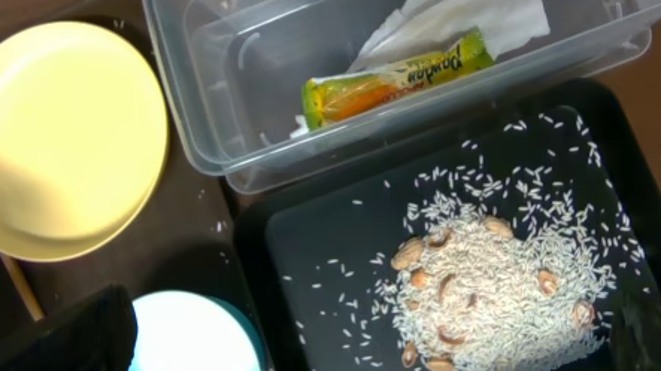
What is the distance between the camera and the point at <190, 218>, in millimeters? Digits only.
381
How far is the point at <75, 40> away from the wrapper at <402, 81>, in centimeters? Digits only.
27.1
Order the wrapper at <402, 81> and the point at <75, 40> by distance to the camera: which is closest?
wrapper at <402, 81>
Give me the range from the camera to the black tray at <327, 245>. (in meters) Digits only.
0.357
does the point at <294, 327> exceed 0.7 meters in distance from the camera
no
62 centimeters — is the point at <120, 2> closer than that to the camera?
yes
